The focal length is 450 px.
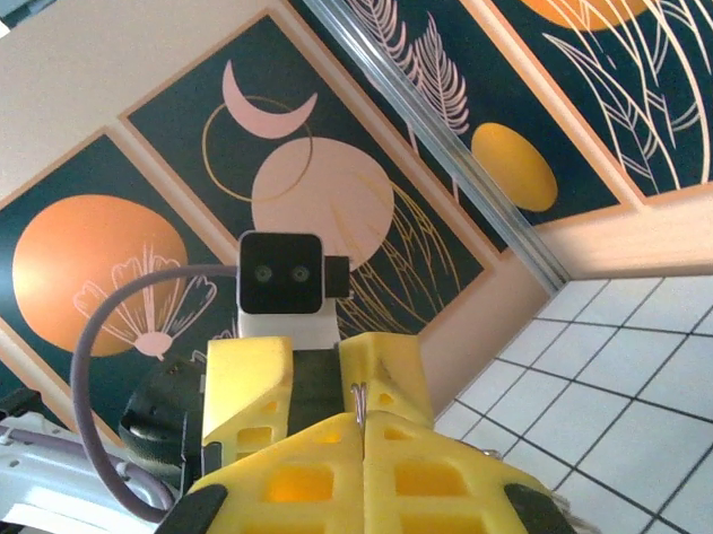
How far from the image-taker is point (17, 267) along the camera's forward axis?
0.69 m

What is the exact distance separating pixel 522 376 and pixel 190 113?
0.69m

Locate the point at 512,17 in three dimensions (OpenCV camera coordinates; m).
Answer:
(0.188, -0.302, 0.539)

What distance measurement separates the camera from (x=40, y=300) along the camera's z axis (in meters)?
0.70

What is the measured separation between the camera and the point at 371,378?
0.13 metres

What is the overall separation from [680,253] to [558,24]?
0.34m

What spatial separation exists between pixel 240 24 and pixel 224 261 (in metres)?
0.42

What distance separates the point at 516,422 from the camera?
581 millimetres

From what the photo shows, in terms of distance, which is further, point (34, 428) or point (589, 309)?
point (589, 309)

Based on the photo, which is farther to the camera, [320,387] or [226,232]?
[226,232]

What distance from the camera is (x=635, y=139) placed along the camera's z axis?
52.6 centimetres

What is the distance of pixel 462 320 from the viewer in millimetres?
822

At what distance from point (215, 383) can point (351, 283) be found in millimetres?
660

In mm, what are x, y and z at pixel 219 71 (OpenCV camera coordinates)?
(-237, -338, 771)

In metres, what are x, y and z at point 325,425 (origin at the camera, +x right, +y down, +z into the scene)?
(-0.006, 0.030, 0.083)

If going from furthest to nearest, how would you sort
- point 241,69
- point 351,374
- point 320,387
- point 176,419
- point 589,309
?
point 241,69 > point 589,309 > point 176,419 > point 320,387 > point 351,374

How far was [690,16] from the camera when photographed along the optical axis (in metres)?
0.40

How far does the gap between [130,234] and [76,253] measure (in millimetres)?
88

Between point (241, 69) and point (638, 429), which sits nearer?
point (638, 429)

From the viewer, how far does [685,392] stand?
433mm

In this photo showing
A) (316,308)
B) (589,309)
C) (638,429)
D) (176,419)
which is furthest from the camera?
(589,309)

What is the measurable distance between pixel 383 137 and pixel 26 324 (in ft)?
2.20

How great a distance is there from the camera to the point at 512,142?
2.307 feet
